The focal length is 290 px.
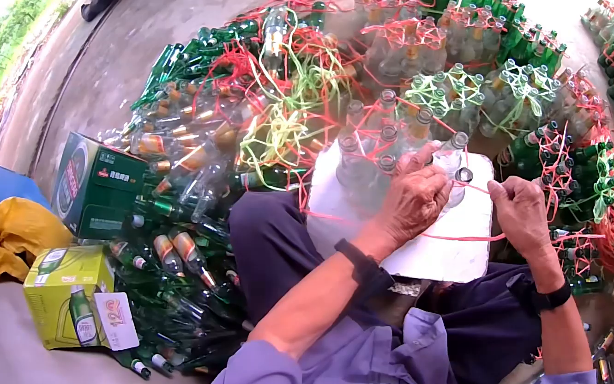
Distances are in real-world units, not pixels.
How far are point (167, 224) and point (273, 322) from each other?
27.57 inches

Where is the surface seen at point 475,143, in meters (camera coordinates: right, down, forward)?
(0.587, -0.188, 0.875)

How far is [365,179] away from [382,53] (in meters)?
0.545

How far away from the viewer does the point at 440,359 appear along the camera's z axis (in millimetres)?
384

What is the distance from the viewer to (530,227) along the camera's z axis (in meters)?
0.261

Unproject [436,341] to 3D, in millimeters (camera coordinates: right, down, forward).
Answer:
(216, 256, 402)

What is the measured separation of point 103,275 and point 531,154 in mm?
1328

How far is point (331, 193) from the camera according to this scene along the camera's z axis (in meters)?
0.681

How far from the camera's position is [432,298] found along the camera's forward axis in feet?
2.301

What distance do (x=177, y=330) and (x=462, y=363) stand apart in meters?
0.808

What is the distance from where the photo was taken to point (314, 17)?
1.095 metres

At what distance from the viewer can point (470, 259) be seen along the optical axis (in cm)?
57.7

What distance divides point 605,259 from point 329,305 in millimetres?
1104

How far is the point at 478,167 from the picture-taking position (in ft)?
1.955

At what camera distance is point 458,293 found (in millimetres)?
594

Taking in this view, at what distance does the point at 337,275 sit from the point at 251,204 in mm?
174

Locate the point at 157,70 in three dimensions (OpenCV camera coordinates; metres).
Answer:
(-0.805, -0.638, 1.244)

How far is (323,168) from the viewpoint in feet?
2.318
